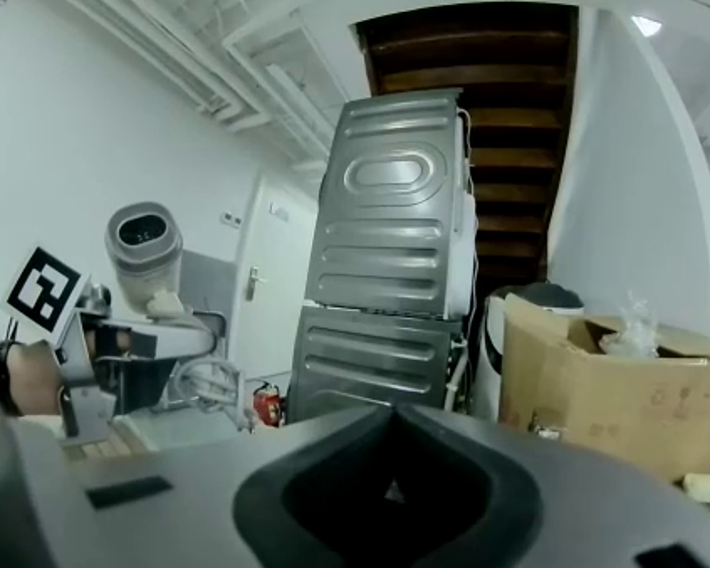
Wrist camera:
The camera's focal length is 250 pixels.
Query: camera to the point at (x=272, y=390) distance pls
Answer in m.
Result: 1.13 m
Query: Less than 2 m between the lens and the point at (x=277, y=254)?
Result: no
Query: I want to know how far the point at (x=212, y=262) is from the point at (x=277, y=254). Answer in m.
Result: 0.96 m
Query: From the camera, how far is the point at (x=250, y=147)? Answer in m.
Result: 2.24 m
